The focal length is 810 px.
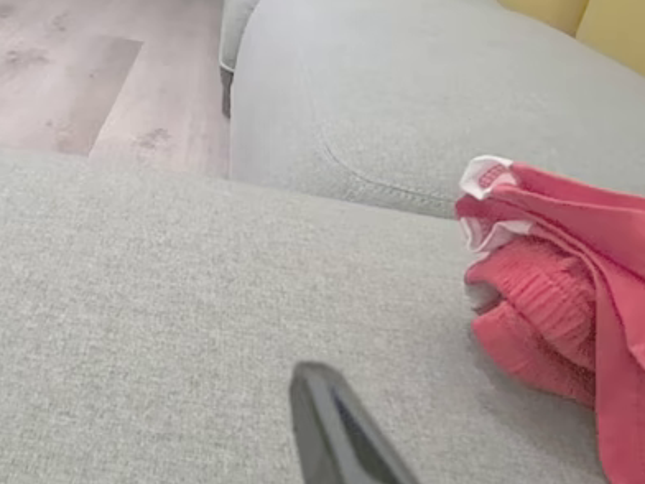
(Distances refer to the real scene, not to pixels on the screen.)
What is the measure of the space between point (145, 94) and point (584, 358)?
1725 millimetres

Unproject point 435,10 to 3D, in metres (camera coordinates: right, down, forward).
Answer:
(0.164, -0.354, 1.360)

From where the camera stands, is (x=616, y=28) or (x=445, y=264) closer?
(x=445, y=264)

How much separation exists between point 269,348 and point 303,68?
2.316 feet

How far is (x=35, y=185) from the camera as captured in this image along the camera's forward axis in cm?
39.7

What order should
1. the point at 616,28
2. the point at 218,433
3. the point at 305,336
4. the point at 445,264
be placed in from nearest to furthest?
the point at 218,433, the point at 305,336, the point at 445,264, the point at 616,28

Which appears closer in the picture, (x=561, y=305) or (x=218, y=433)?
(x=218, y=433)

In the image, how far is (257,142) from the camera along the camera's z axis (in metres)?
0.995

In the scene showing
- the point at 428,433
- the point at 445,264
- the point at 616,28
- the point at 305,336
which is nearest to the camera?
the point at 428,433

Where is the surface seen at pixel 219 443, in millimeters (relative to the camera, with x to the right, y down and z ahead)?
(-31, 63, 246)

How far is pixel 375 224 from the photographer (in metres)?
0.454

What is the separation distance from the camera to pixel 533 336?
0.960 feet

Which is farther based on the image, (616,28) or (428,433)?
(616,28)

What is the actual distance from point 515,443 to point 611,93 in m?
0.834

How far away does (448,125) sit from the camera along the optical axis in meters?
0.757

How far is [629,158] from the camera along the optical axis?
0.783 m

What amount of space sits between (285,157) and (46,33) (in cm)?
166.3

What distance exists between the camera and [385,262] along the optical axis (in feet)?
1.301

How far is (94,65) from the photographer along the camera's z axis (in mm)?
2038

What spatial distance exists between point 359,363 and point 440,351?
3.8 cm

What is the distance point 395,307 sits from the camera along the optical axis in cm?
35.2

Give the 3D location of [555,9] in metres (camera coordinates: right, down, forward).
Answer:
(0.454, -0.464, 1.827)

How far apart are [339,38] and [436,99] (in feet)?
0.901
